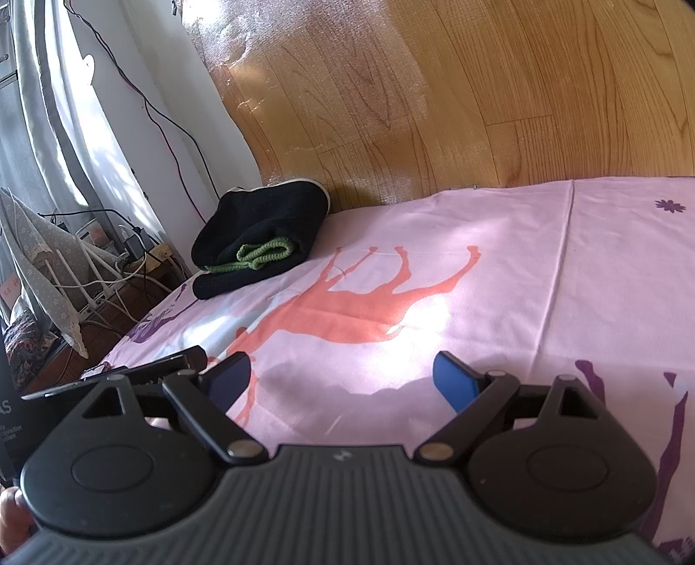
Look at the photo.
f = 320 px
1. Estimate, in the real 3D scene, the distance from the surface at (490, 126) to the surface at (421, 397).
31.5 cm
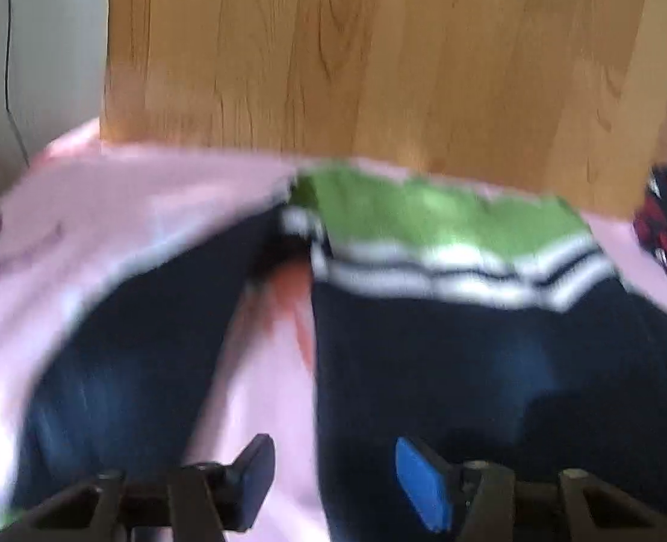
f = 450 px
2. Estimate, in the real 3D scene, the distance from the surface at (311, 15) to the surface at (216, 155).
20.0 cm
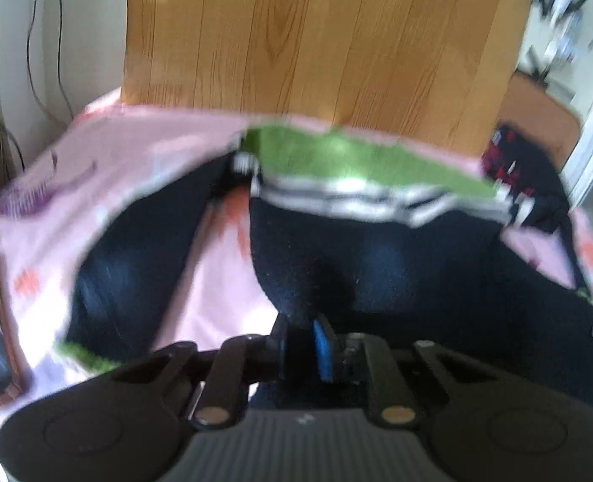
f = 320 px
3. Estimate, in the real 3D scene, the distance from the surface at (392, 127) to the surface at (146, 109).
47.0 cm
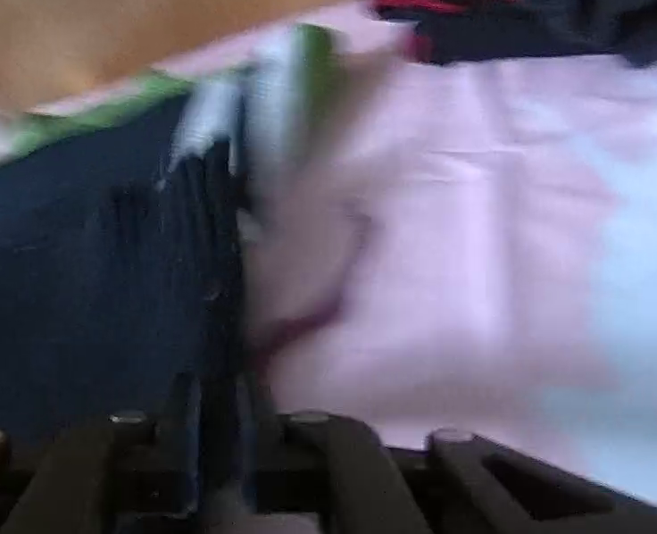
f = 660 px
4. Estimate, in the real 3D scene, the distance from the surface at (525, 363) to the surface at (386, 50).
23.9 cm
